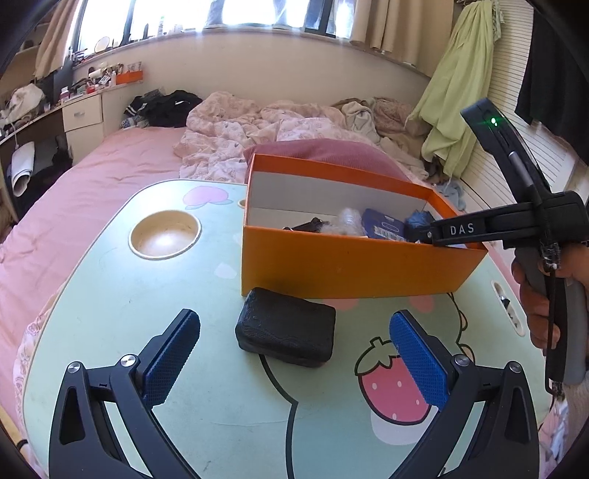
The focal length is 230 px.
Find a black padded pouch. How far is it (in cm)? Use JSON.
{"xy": [285, 337], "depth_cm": 12.2}
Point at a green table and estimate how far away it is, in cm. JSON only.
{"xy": [147, 295], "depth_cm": 15.2}
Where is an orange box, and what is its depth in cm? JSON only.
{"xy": [342, 269], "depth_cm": 15.8}
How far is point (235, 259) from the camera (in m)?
0.199
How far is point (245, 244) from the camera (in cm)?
13.6
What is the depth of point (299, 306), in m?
0.141
